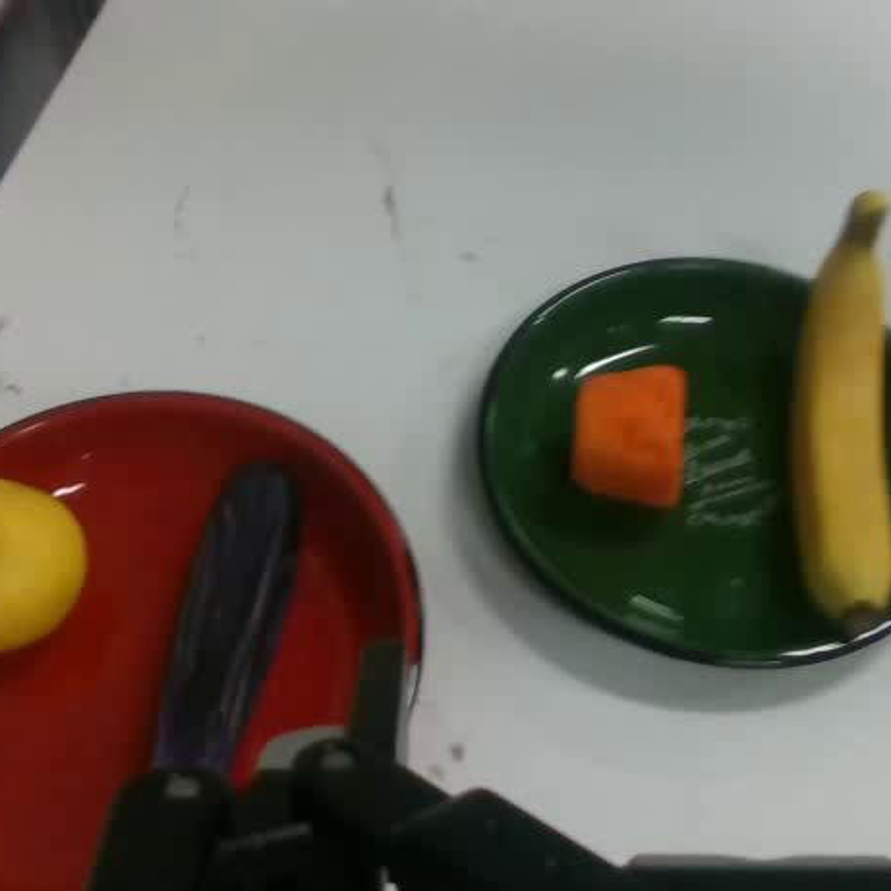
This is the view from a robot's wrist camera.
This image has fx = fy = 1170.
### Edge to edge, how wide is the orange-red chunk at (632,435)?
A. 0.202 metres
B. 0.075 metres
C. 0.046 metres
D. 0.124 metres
C

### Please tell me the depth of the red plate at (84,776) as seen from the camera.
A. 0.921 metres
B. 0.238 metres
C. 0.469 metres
C

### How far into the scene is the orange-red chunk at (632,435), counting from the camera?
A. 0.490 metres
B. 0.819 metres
A

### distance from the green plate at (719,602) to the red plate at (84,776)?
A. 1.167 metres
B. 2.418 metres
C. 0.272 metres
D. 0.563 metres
C

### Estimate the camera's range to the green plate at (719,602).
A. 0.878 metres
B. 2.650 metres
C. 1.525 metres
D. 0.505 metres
D

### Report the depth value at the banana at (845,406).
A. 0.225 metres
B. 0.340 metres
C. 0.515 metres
C

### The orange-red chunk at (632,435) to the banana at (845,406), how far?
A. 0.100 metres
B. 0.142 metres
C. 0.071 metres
A

